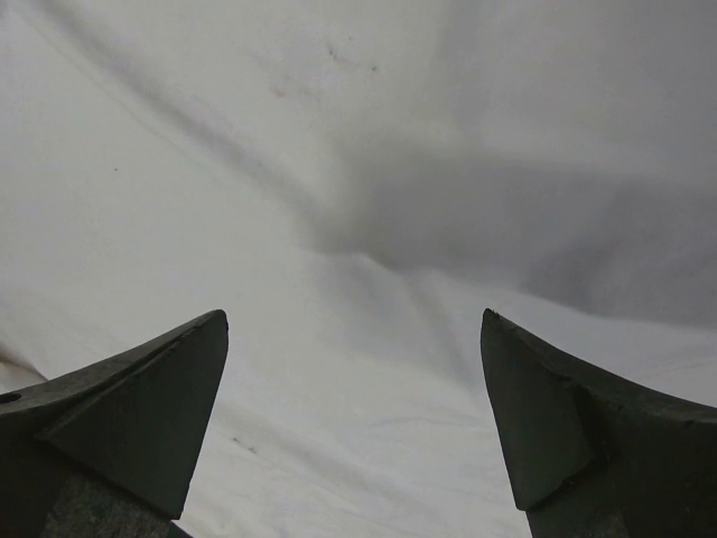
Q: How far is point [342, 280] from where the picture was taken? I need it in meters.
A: 0.186 meters
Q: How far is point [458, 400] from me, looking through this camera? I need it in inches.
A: 8.0 inches
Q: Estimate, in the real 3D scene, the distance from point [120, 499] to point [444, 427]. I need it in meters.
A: 0.160 meters
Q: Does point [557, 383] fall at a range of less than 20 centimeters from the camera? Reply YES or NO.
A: YES
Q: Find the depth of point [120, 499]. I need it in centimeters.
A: 8.6 centimeters
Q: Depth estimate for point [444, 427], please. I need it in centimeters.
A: 21.7 centimeters
